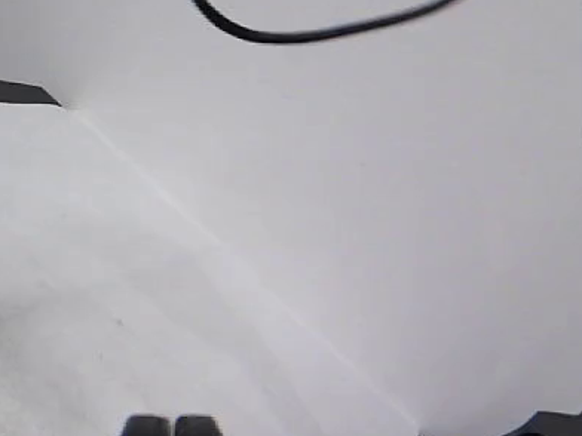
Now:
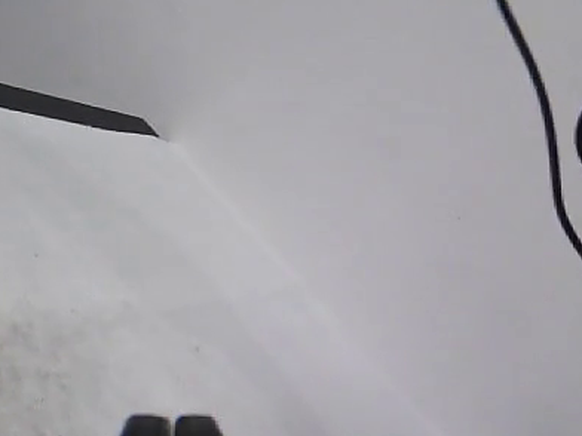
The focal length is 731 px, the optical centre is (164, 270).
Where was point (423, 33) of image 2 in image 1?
out of view
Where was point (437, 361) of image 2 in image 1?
[353, 304]
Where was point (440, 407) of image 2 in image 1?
[360, 347]
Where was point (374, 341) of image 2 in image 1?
[293, 291]
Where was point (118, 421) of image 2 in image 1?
[42, 406]
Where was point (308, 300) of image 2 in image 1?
[226, 257]
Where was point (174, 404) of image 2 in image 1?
[100, 381]
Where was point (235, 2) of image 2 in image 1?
out of view
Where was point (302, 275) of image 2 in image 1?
[217, 233]
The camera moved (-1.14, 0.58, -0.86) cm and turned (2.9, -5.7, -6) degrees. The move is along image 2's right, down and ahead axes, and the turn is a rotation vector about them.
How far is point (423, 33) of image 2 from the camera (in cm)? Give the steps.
In image 1: out of view, so can't triangulate
Estimated depth ≈ 73.0 cm
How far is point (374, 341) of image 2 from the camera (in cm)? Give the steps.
In image 1: (293, 291)
Lens distortion: small
With the camera's turn undone = (293, 291) rotated by (-2.9, 5.7, 6) degrees = (365, 347)
Disparity in x = 365 − 374 = -9 px, too small to triangulate
Estimated depth ≈ 80.8 cm
